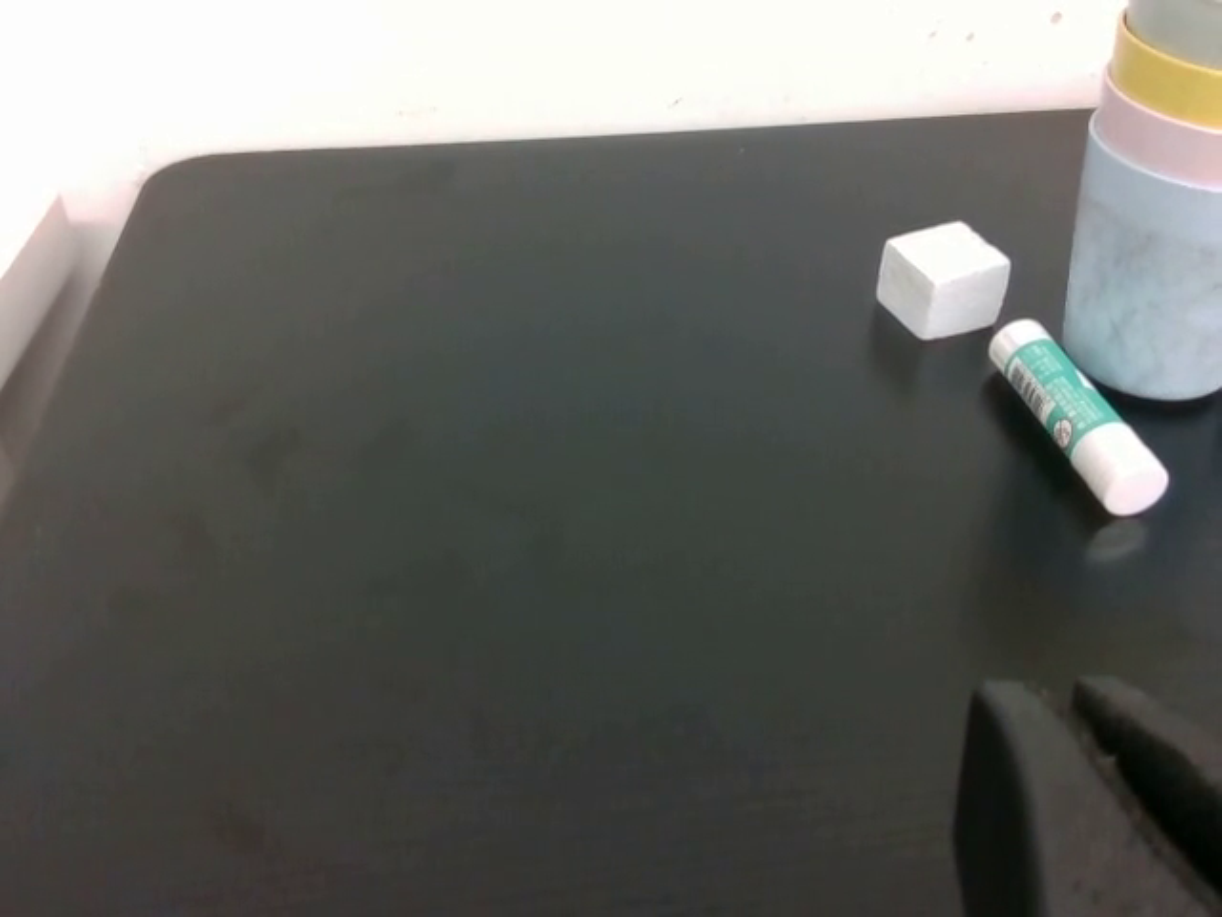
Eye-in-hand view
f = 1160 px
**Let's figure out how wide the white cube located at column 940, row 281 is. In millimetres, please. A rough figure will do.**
51

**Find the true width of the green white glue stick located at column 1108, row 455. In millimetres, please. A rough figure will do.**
20

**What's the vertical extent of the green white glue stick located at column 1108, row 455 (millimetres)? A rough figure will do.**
18

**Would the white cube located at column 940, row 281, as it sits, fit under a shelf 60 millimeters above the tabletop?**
Yes

